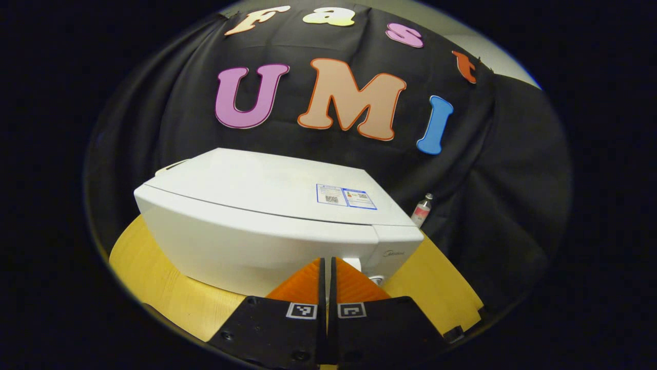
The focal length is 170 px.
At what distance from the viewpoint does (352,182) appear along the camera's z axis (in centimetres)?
29.5

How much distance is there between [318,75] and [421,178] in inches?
23.55

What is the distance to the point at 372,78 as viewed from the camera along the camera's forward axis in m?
0.424

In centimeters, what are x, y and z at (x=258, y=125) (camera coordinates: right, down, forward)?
(-24.0, -24.7, 48.8)

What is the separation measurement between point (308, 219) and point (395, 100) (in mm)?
547

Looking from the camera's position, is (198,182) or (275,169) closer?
(198,182)

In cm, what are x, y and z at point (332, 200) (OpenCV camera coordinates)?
(0.6, 1.7, 21.5)

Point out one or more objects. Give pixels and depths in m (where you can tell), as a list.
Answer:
- yellow wooden table (154, 267)
- small printed sticker (346, 196): 0.234 m
- little bottle (422, 209): 0.519 m
- white microwave oven (267, 226): 0.139 m

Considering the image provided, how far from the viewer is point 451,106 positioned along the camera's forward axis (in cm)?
46.1

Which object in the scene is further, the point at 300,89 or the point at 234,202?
the point at 300,89

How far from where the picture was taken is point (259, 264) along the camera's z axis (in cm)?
15.4

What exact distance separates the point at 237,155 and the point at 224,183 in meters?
0.151

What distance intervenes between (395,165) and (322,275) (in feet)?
1.870

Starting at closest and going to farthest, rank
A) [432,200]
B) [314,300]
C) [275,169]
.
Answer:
[314,300] → [275,169] → [432,200]

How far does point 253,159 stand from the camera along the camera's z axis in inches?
11.98

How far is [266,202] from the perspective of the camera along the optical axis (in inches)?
6.81

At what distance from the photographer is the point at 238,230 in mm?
130

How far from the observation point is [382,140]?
0.527 meters
